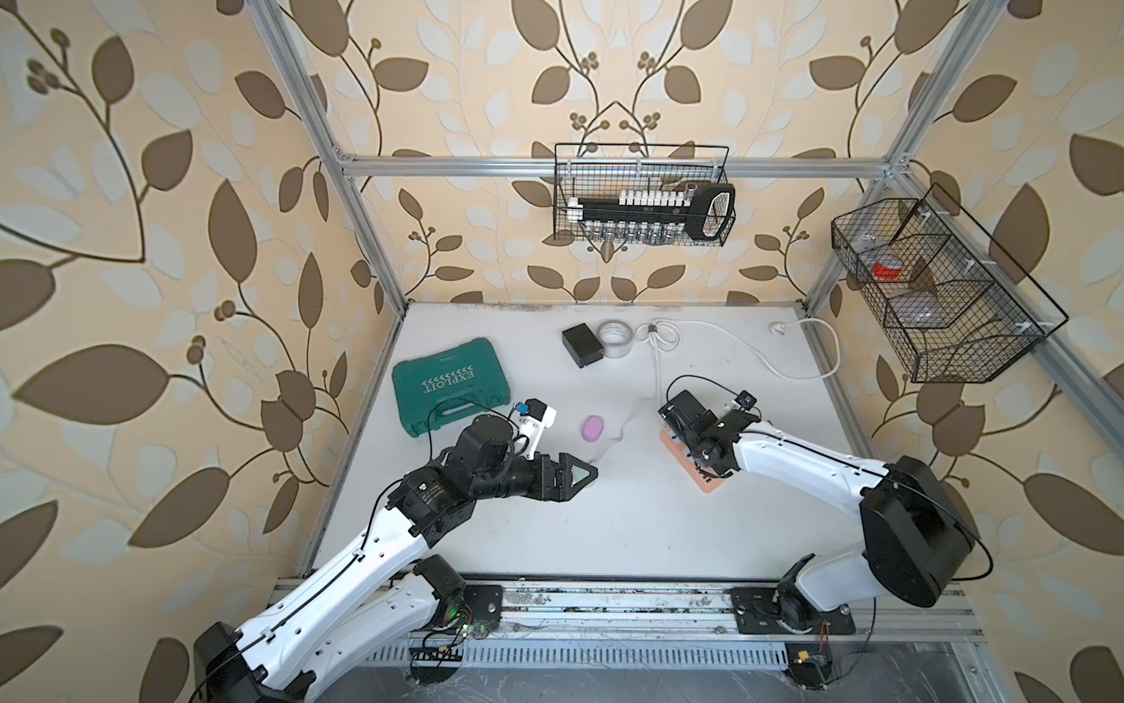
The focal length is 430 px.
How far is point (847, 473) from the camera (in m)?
0.49
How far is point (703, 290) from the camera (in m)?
1.23
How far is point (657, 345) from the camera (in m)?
1.10
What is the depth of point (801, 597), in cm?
64.2
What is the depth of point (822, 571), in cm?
59.4
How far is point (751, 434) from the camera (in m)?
0.60
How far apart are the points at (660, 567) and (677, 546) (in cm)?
5.6
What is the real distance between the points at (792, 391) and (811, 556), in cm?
47.2
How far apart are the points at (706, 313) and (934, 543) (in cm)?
82.4
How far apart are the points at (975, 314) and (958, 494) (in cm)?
33.2
